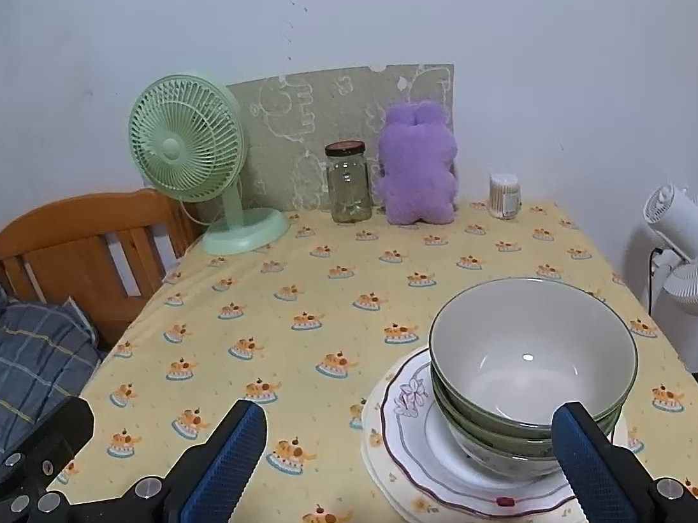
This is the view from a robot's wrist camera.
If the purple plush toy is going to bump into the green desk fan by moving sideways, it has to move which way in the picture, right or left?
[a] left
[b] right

[a]

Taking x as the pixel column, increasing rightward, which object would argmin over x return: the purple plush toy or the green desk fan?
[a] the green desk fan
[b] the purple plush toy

[a]

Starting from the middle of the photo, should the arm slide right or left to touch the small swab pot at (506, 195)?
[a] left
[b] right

[b]

